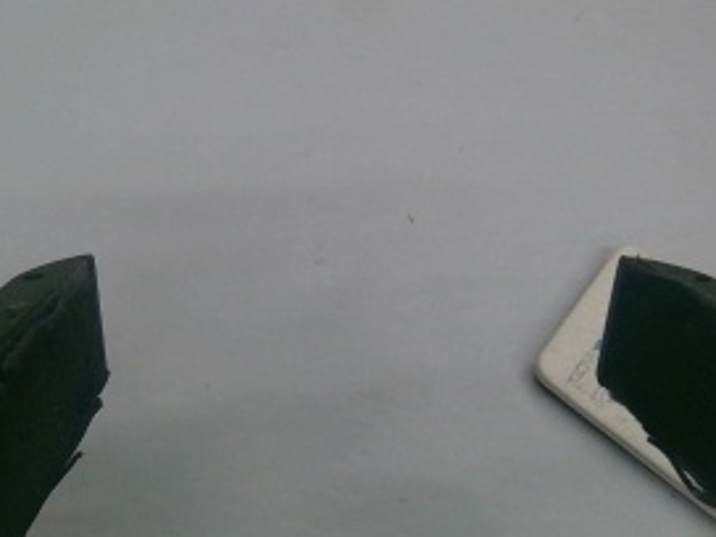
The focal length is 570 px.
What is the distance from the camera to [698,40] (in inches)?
10.43

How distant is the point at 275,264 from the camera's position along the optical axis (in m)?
0.151

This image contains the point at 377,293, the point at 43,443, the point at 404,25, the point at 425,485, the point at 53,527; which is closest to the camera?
the point at 43,443

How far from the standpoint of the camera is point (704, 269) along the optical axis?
18.3 cm

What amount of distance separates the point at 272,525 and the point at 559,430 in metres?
0.072

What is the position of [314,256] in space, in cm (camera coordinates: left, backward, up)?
(1.2, -15.5, 0.3)

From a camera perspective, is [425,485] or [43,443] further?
[425,485]

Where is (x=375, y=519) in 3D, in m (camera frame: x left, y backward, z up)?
(-0.003, -0.120, -0.053)

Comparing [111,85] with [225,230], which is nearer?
[225,230]

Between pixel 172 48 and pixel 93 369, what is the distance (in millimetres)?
142

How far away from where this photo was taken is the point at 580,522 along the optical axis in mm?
131

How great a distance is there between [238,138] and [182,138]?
17mm

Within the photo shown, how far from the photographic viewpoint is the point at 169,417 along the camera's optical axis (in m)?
0.122

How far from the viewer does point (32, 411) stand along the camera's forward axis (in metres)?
0.067

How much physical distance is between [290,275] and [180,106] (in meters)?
0.071

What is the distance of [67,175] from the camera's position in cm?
15.3

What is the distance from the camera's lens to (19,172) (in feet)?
0.492

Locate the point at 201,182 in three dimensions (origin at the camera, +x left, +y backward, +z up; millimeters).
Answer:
(46, -161, 25)

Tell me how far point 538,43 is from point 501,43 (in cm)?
1.6

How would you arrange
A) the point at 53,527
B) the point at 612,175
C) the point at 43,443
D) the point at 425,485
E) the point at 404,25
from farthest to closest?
the point at 404,25
the point at 612,175
the point at 425,485
the point at 53,527
the point at 43,443

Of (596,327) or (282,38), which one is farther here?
(282,38)

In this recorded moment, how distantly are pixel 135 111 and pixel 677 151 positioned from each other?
0.186 metres

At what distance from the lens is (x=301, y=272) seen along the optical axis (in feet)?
0.497
